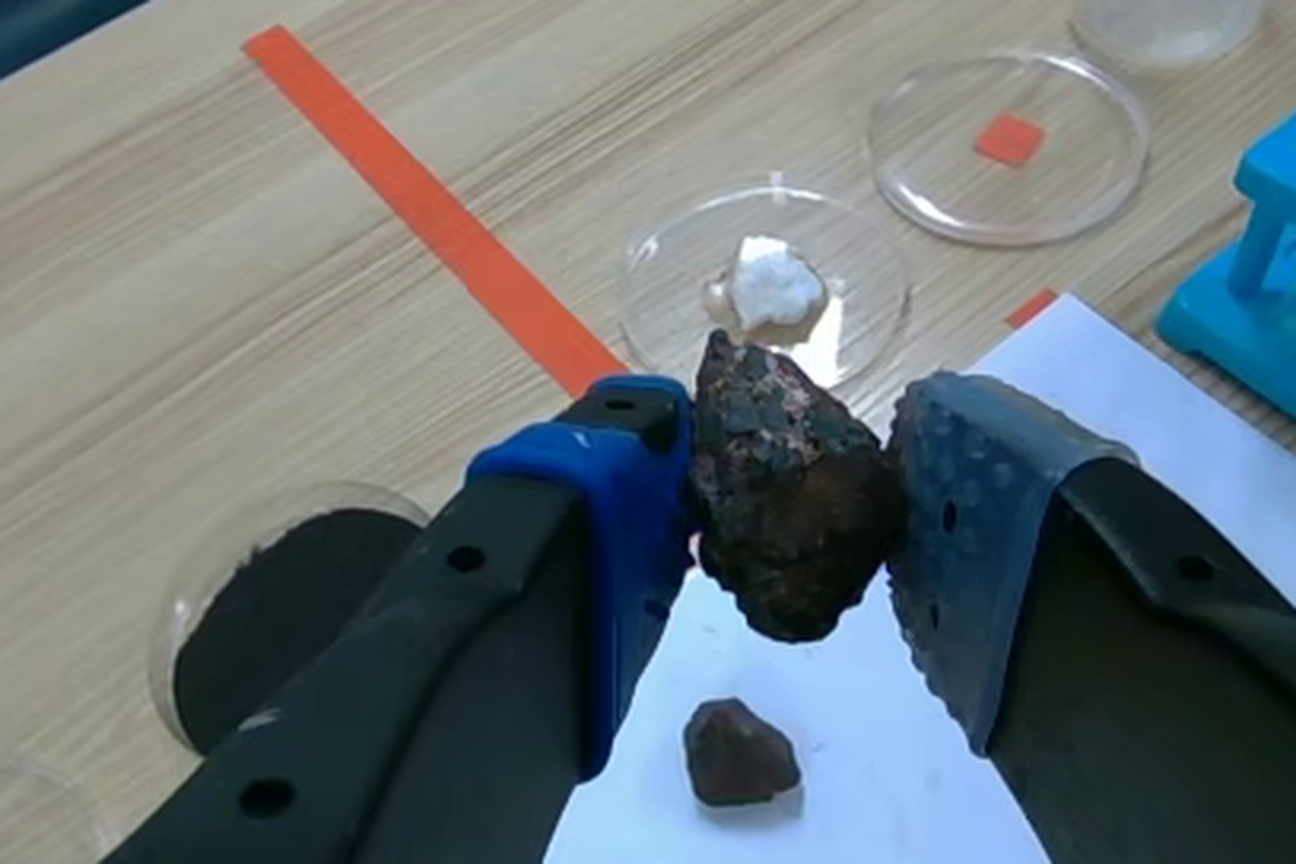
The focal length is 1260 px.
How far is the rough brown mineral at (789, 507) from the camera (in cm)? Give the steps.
True size ≈ 2.6 cm
Edges: (696, 424), (869, 579)
Size in the image = √((869 − 696)² + (579 − 424)²) = 232 px
Distance from the camera = focal length × true size / size in the image = 1260 × 2.6 / 232 = 14.1 cm
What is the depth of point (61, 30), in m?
1.085
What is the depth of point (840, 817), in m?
0.301
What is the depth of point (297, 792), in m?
0.077
